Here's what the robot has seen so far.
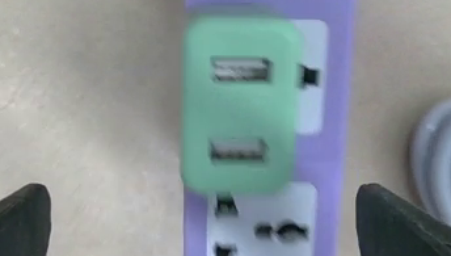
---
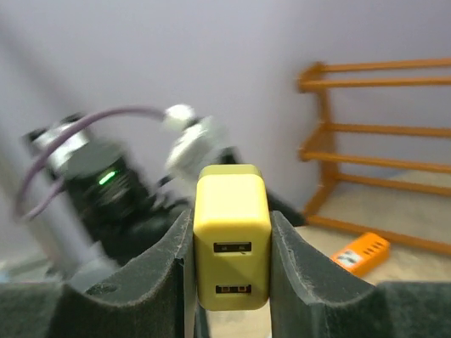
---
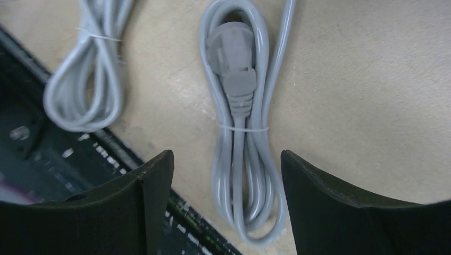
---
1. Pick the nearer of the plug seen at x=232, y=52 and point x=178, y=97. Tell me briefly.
That's the plug seen at x=232, y=52.
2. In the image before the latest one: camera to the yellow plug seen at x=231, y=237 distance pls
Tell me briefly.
It's roughly 11.7cm from the lens.
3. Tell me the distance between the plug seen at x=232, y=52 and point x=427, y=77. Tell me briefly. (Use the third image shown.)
That's roughly 12.2cm.
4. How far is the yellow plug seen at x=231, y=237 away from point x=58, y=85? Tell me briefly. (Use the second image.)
It's about 66.5cm.
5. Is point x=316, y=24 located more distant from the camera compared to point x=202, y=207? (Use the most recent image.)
Nope
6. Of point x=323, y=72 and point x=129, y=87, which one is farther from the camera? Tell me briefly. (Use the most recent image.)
I think point x=129, y=87.
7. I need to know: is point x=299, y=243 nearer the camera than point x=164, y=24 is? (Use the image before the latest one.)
Yep
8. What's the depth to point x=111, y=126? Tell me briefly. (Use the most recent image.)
Roughly 21.7cm from the viewpoint.
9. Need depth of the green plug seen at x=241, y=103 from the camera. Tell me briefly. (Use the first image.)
Approximately 12.9cm.
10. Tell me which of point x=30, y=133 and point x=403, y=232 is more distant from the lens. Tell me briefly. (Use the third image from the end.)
Point x=30, y=133 is further away.
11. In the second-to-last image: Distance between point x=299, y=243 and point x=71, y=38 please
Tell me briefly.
68.3cm or so.
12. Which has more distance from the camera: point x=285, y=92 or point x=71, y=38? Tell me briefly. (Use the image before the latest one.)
Point x=285, y=92 is further away.
